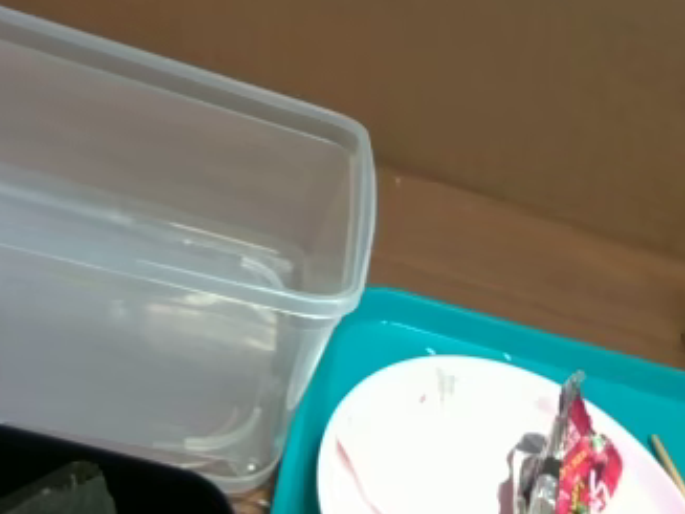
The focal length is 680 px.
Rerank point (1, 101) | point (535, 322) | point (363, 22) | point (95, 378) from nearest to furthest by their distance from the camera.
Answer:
point (95, 378)
point (1, 101)
point (535, 322)
point (363, 22)

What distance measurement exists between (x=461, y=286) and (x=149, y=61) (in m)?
0.24

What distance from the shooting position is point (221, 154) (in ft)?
1.28

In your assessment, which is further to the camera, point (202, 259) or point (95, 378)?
point (202, 259)

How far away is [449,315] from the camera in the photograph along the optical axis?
410 millimetres

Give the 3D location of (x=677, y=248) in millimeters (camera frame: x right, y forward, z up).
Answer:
(327, 626, 8)

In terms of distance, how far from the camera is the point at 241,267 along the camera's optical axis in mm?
409

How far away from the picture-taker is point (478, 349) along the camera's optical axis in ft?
1.34

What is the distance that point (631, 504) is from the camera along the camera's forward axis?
1.057ft

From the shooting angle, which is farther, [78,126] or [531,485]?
[78,126]

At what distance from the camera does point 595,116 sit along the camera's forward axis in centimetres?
56.9

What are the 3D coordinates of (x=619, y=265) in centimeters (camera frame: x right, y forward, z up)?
(24.6, 57.8, -0.8)

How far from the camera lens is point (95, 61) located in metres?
0.37

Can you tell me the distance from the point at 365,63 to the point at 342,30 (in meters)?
0.03

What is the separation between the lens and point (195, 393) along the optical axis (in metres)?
0.26

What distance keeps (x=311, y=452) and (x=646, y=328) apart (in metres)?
0.31

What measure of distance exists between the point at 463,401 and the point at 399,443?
0.05m

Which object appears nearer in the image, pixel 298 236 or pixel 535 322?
pixel 298 236

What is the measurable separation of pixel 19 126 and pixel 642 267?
49.0 cm

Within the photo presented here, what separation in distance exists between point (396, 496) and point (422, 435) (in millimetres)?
41

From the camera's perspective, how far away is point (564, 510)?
11.18 inches

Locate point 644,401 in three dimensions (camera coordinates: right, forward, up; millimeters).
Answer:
(192, 410, -92)

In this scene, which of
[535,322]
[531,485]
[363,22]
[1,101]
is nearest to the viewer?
[531,485]
